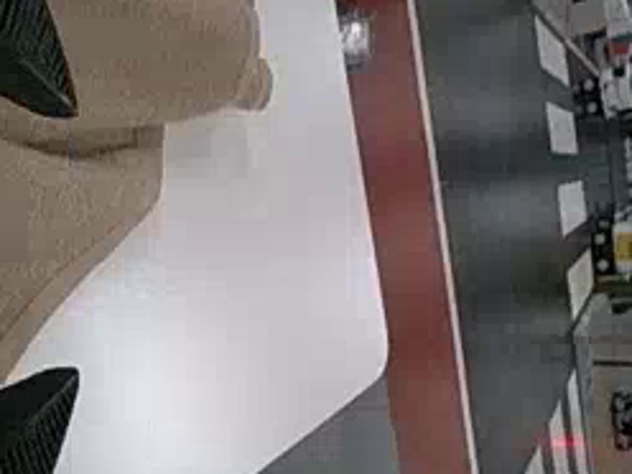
[request] What's the camera depth reading for the point at (368, 154)? (in m) Reply in plain English.
[reply] Somewhere near 2.41 m.
[request] How far away from the viewer does the point at (202, 442) sit? (in m) Reply in plain English.
[reply] 0.35 m or so.
[request] Estimate how far from the lens the point at (472, 437) is. (in m) Reply in plain English.
[reply] Maybe 3.16 m.
[request] Distance from the point at (202, 442) to the point at (368, 154)? (in m) Reply in plain English.
[reply] ~2.13 m
[request] The point at (403, 256) is how far from the camera? (in m) Reply in plain English.
[reply] Roughly 2.61 m.
[request] Who is nearer to the camera, the point at (587, 470) or the point at (121, 398)? Reply in plain English.
[reply] The nearer one is the point at (121, 398).
[request] What depth does the camera see the point at (620, 396) at? (in m) Reply in plain English.
[reply] Close to 7.04 m.
